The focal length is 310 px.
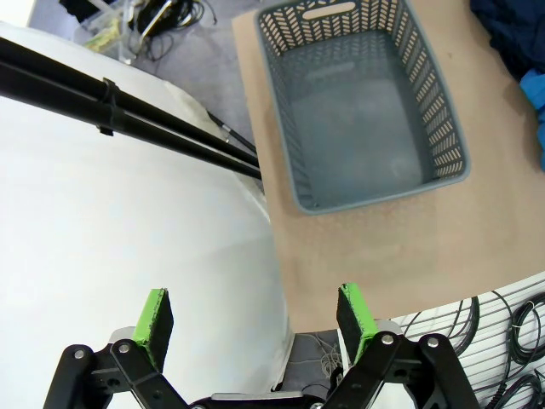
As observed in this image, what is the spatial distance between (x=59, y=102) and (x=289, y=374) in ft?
5.037

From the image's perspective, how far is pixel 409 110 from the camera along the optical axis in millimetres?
444

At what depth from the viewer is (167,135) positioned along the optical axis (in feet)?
1.393

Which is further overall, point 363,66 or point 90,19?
point 90,19

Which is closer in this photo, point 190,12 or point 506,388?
point 506,388

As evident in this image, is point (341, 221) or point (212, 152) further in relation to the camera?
point (212, 152)

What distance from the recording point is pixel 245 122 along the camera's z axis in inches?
57.66

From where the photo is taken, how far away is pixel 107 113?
0.980 feet

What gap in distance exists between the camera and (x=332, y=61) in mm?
476

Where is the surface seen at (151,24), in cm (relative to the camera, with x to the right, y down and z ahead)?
(-70.9, -106.9, 149.1)

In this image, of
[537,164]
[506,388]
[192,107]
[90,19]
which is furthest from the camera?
[90,19]

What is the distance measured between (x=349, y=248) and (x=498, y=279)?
0.889ft

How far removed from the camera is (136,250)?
59.7cm

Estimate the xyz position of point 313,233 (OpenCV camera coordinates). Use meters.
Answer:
(0.066, 0.043, 0.488)

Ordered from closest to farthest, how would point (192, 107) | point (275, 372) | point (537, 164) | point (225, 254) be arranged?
point (537, 164) → point (225, 254) → point (275, 372) → point (192, 107)

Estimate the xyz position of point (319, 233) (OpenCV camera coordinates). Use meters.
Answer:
(0.075, 0.041, 0.486)

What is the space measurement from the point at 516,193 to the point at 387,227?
0.243m

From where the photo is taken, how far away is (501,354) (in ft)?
1.678

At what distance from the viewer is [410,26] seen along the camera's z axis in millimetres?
354

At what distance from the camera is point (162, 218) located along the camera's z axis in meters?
0.726

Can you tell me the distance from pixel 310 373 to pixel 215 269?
3.054ft

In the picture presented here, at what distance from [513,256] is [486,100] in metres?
0.267

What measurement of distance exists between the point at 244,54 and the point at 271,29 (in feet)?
0.362
